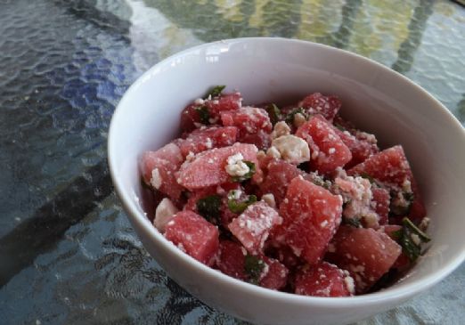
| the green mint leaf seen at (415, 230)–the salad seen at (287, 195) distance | 2 inches |
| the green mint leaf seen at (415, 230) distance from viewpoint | 12 inches |
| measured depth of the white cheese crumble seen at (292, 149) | 12 inches |
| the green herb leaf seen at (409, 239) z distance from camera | 12 inches |
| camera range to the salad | 11 inches |
